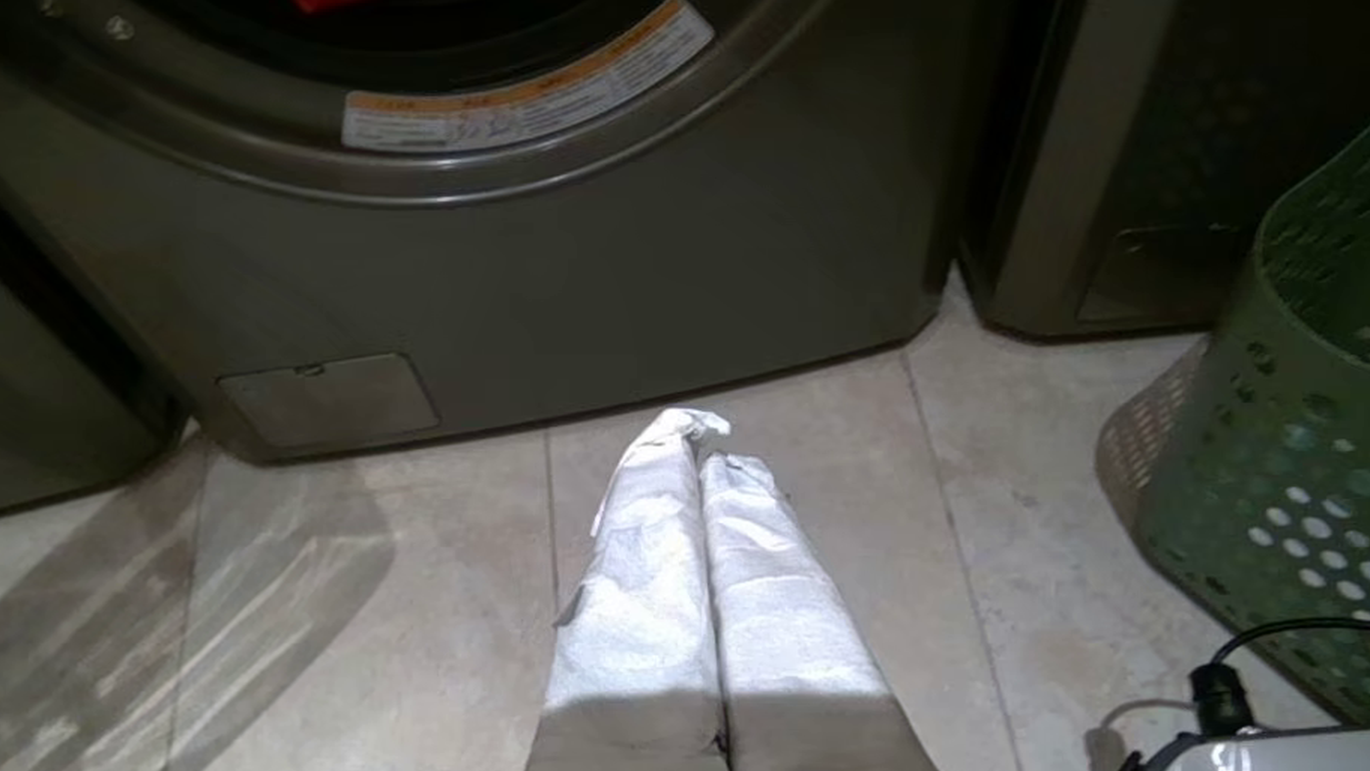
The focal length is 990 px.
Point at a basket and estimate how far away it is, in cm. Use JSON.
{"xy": [1357, 475], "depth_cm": 51.9}
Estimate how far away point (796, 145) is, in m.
0.64
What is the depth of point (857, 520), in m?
0.80
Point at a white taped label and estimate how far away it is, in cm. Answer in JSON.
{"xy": [395, 122], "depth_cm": 61.6}
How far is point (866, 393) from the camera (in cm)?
85.6
